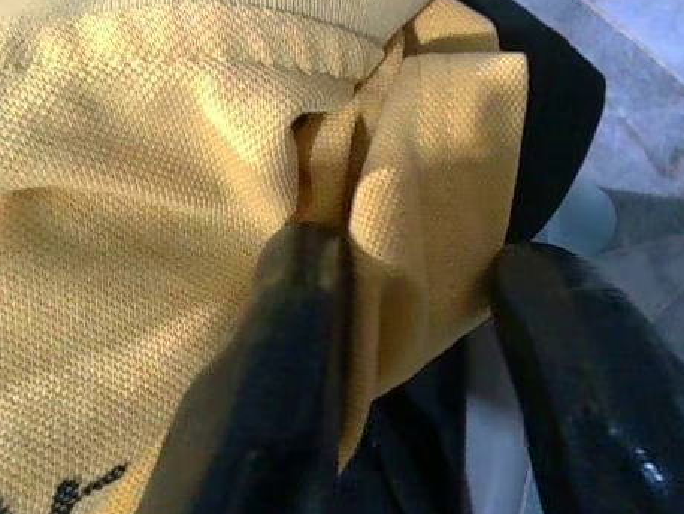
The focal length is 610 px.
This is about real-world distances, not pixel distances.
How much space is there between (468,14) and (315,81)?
40 mm

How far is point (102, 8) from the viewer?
0.085m

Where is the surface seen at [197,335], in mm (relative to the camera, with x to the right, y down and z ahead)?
(-23, 13, 99)

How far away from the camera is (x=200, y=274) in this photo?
0.101m

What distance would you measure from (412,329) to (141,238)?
0.148 ft

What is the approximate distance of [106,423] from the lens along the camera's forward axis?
0.288 feet

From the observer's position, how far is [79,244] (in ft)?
0.306

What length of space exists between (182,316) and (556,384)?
60 mm

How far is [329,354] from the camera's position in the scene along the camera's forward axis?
6.9 centimetres

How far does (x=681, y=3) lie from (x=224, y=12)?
760 millimetres

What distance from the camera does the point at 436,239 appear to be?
0.317ft

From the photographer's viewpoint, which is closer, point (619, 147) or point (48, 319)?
point (48, 319)

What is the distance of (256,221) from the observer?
0.102m

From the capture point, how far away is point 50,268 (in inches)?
3.58

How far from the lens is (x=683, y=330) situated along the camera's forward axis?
62.0cm

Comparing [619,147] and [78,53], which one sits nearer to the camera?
[78,53]

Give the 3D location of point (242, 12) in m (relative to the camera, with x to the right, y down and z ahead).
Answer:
(-0.015, -0.036, 0.087)

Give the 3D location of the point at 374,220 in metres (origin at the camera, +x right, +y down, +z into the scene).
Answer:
(0.005, -0.005, 0.088)

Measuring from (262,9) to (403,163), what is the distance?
31mm

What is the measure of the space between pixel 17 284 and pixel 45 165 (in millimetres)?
18
